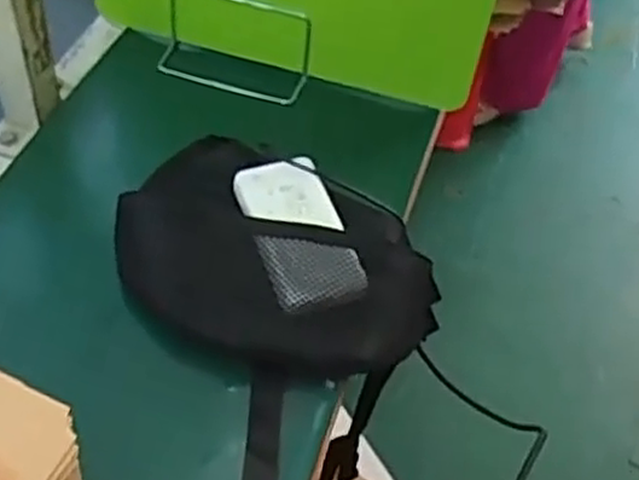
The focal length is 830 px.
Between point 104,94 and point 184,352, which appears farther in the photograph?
point 104,94

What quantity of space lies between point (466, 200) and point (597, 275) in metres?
0.301

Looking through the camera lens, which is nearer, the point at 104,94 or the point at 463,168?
the point at 104,94

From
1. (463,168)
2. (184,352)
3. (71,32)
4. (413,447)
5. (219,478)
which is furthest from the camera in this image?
(463,168)

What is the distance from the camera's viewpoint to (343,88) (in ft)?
2.739

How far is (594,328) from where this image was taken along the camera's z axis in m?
1.639

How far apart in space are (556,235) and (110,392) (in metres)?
1.291

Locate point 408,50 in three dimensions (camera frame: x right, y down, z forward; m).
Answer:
(0.078, -0.167, 0.727)

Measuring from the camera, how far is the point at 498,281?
1712 mm

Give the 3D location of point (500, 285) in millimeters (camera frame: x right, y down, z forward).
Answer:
(367, 92, 1708)

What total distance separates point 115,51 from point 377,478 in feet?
2.582

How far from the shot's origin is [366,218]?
0.693 metres

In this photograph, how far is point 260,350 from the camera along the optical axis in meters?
0.619

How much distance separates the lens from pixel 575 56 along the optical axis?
1949 mm

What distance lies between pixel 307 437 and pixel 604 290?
3.999 ft

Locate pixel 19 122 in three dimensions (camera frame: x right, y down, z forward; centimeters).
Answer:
(-28.3, -11.1, 77.1)

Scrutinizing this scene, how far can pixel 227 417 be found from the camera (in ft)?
1.974

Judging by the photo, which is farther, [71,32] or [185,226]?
[71,32]

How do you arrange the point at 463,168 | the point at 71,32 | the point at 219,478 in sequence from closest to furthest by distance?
the point at 219,478 < the point at 71,32 < the point at 463,168

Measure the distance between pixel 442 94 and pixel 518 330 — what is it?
957mm

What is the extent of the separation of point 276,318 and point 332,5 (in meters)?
0.273

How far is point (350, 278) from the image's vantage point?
64.9 centimetres

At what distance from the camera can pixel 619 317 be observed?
164.5 cm
